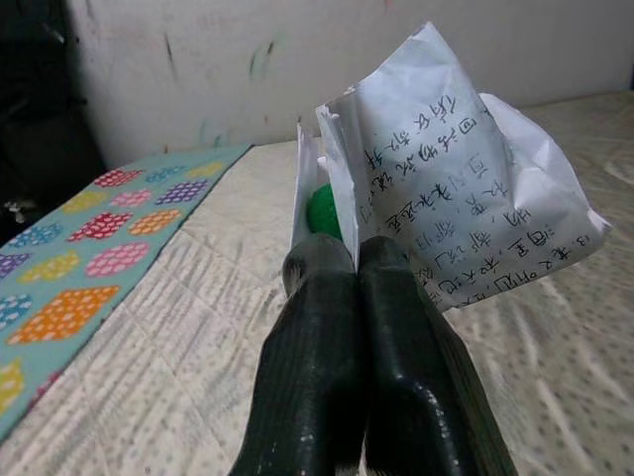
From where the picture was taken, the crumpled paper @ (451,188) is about 11.3 centimeters away.
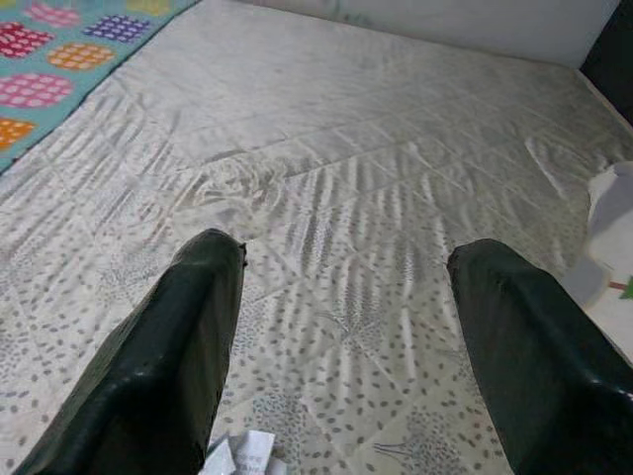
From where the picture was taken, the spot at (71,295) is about 46.9 centimeters away.
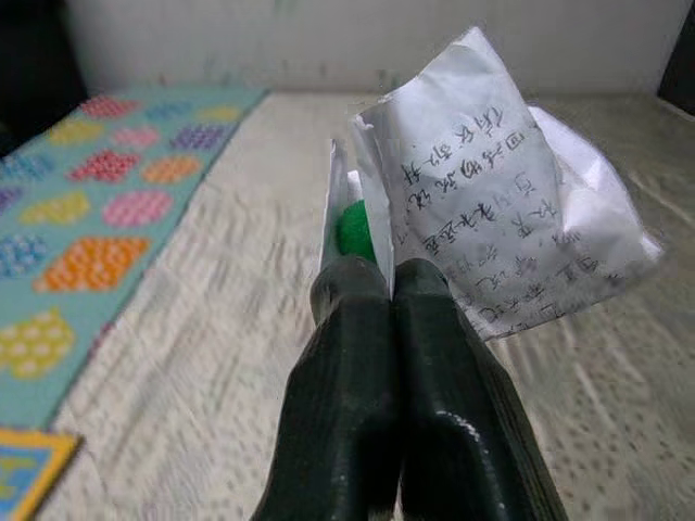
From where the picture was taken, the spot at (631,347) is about 55.5 centimeters away.
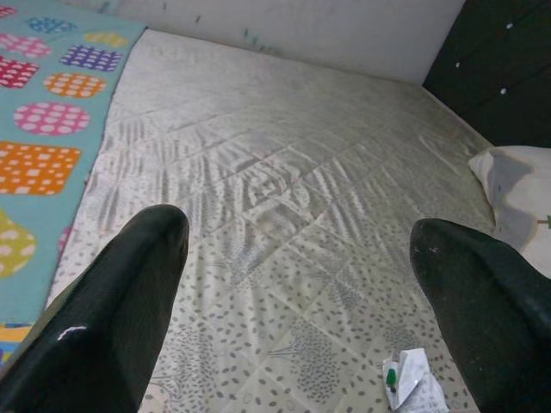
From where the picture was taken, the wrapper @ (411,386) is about 40.8 centimeters away.
